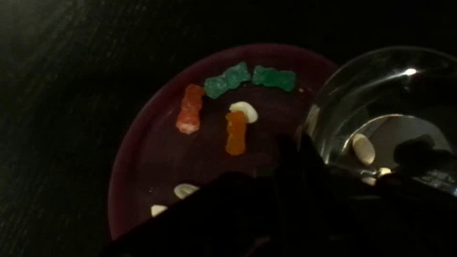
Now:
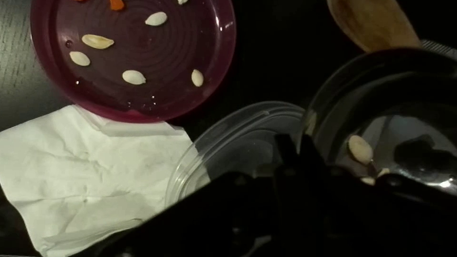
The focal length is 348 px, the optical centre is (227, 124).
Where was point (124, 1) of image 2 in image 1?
[247, 143]
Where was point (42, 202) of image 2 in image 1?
out of view
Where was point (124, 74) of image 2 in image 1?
hidden
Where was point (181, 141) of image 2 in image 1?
out of view
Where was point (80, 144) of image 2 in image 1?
out of view
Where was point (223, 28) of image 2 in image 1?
hidden
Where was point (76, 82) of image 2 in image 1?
hidden
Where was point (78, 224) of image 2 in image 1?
out of view
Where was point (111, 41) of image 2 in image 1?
hidden
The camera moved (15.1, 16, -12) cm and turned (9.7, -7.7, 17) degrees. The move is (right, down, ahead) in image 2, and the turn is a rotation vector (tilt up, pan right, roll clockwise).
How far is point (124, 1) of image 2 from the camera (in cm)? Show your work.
Match in image 1: (247, 143)
Lens distortion: small
With the camera's turn undone = (247, 143) rotated by (-9.7, 7.7, -17) degrees = (309, 189)
Parallax in y = 189 - 1 = 188 px
Pixels from centre = 189 - 124 = 65 px
Depth = (focal length * move down - pixels from centre * move ahead) / parallax = (348 * 16 - 65 * (-12)) / 188 = (5568 - (-780)) / 188 = 6348 / 188 = 33.8 cm
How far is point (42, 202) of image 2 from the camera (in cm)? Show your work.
Match in image 1: out of view, so can't triangulate
Depth ~ 31.2 cm
